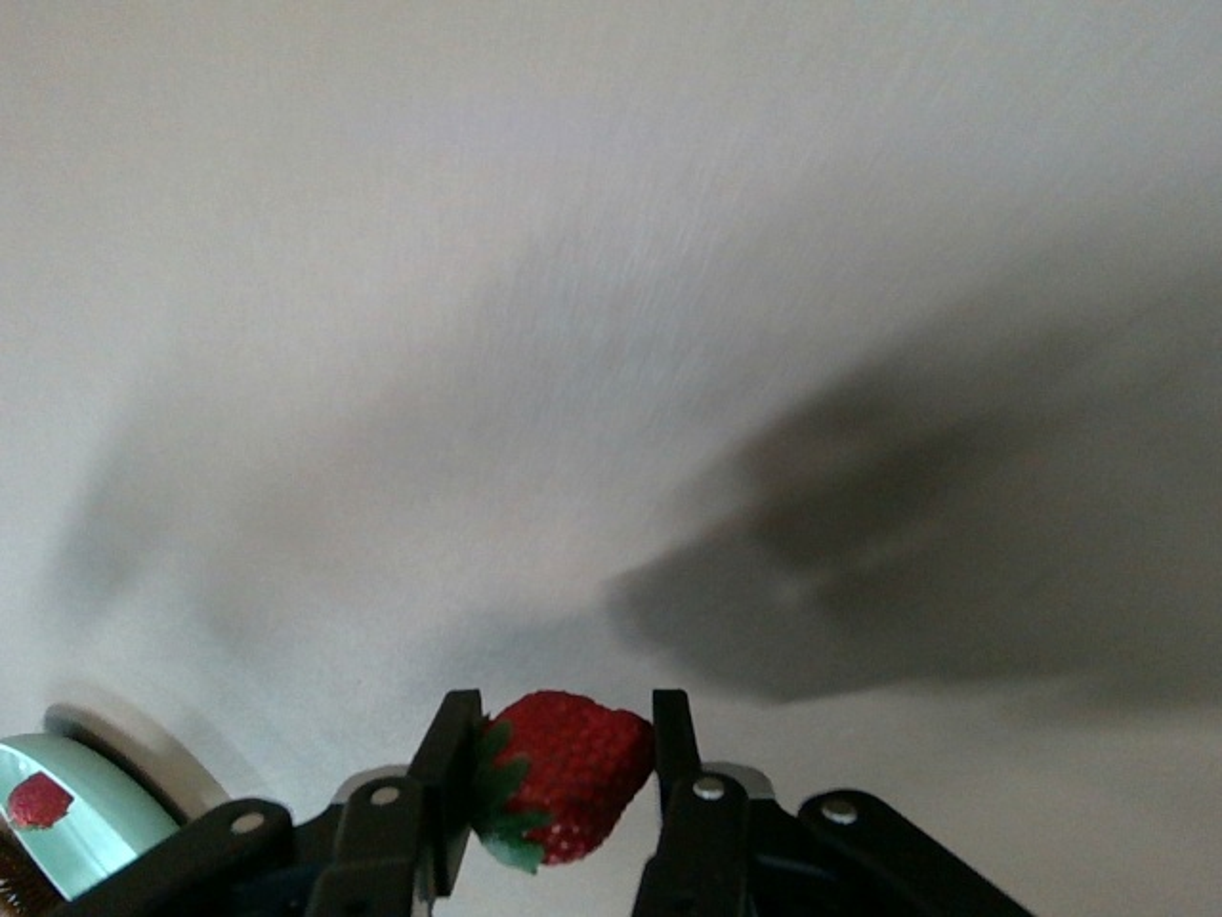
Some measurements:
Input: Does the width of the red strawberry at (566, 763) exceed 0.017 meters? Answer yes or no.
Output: Yes.
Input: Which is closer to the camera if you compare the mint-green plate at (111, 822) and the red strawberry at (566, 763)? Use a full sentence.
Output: Of the mint-green plate at (111, 822) and the red strawberry at (566, 763), nearest the camera position is the red strawberry.
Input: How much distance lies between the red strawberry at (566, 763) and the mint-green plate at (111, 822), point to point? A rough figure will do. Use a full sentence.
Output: The distance separating the red strawberry at (566, 763) and the mint-green plate at (111, 822) is roughly 33 centimeters.
